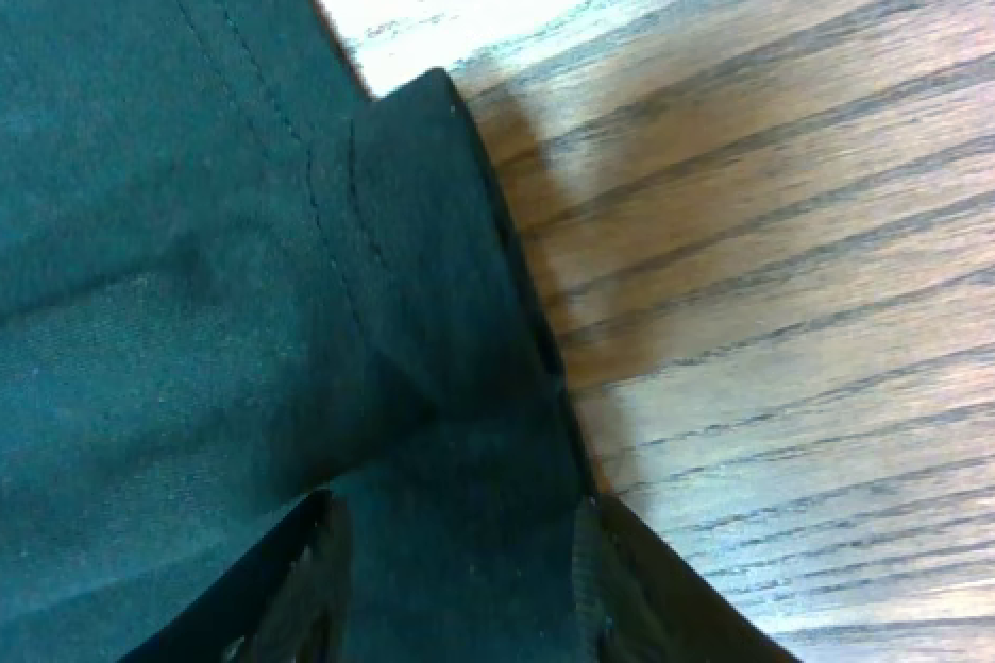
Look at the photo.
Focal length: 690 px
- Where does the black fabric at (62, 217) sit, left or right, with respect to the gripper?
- left
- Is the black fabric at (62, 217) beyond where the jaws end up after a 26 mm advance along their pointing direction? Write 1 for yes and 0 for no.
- 1
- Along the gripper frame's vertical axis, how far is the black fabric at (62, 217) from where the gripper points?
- up by 31 mm
